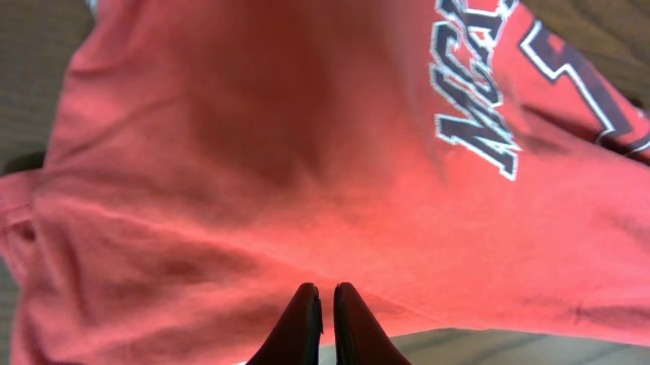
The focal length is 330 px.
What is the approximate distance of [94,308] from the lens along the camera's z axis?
0.140 meters

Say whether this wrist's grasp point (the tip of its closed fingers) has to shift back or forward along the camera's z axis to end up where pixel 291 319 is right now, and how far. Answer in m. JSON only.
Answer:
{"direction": "back", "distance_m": 0.024}

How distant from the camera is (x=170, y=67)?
128 mm

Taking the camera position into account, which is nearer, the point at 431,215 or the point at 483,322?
the point at 431,215

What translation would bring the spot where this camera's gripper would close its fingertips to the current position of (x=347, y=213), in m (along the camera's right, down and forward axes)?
(0.011, -0.019, 0.064)

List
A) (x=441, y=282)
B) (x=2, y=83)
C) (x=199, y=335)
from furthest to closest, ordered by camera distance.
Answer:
(x=441, y=282) → (x=199, y=335) → (x=2, y=83)

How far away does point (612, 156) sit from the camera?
191 millimetres

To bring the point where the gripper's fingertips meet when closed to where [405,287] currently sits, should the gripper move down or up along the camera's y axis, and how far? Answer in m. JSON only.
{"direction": "down", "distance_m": 0.023}

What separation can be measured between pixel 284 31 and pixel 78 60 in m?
0.078

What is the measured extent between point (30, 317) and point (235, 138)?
0.114m

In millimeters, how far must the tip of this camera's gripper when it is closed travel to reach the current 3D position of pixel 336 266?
70

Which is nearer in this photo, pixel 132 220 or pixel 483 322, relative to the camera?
pixel 132 220

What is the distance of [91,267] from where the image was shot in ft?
0.454

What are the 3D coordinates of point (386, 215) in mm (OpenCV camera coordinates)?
(29, 16, 165)

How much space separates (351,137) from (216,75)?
0.208 feet

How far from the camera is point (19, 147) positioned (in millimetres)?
127

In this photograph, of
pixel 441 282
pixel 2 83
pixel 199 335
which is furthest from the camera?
pixel 441 282

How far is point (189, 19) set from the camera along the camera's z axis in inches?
4.90

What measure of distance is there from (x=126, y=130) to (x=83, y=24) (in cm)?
4.0

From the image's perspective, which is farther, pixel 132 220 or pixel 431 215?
pixel 431 215

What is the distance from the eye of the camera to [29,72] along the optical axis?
12.1 centimetres

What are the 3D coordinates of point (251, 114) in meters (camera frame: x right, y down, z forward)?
(-0.032, -0.029, 0.140)

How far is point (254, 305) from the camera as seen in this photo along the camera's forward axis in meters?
0.157

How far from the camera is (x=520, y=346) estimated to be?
0.229 m

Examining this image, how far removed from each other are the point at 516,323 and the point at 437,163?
0.129 meters

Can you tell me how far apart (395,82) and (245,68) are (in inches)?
2.61

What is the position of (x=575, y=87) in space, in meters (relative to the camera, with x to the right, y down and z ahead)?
(0.136, -0.053, 0.179)
